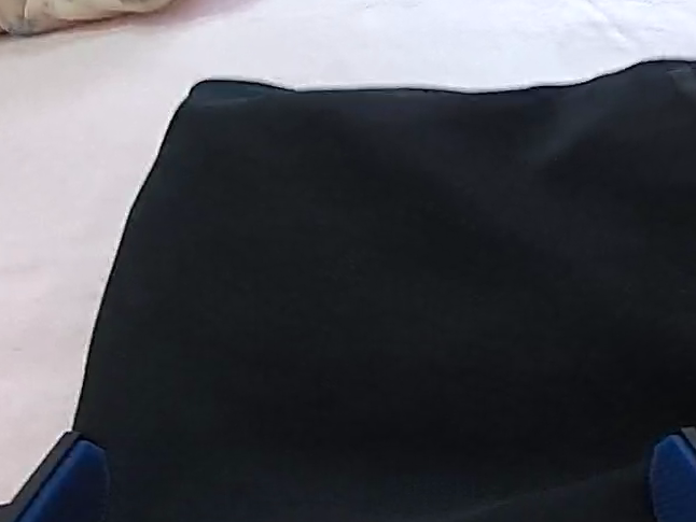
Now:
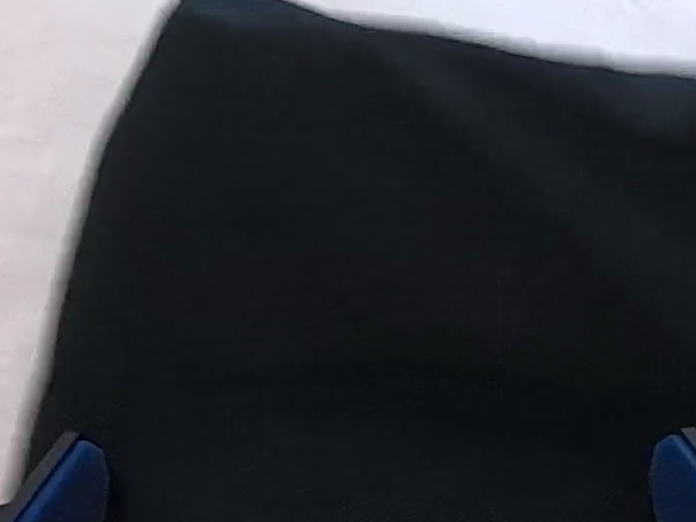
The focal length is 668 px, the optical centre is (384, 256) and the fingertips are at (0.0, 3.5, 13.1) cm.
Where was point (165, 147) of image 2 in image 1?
[173, 211]
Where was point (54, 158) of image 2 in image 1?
[107, 243]
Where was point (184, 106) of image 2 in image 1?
[186, 179]
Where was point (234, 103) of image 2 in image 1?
[222, 171]
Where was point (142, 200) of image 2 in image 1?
[158, 251]
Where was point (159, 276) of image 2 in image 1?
[170, 301]
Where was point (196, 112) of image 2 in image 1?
[195, 182]
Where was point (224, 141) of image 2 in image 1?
[215, 199]
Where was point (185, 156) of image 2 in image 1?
[187, 215]
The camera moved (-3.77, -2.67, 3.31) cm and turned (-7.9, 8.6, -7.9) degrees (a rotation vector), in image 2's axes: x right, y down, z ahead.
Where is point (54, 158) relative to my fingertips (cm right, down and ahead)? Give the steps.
In image 1: (107, 243)
Lens distortion: too large to triangulate
Depth by eye ~ 22.2 cm
Right of the camera ~ -12.1 cm
Down from the camera ~ -3.6 cm
Offset = (right, down, depth) - fingertips = (-12.1, -3.6, 22.2) - (0.0, 3.5, 13.1) = (-12.1, -7.1, 9.1) cm
Between the fingers? no
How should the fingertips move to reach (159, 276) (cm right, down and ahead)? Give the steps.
In image 1: (170, 301)
Lens distortion: small
Without the rotation = (170, 301) rotated by (7.9, -8.6, 7.9) degrees = (54, 170)
Shift in y = 170 - 276 = -106 px
Pixels from centre = 170 - 256 = -86 px
Depth = (focal length * move down - pixels from centre * move ahead) / shift = (668 * (-2.67) - (-86) * 3.31) / (-106) = (-1783.56 - (-284.66)) / (-106) = -1498.9 / (-106) = 14.1 cm
Right of the camera ~ -5.0 cm
Down from the camera ~ 0.4 cm
Offset = (right, down, depth) - fingertips = (-5.0, 0.4, 14.1) - (0.0, 3.5, 13.1) = (-5.0, -3.1, 1.0) cm
Between the fingers? no
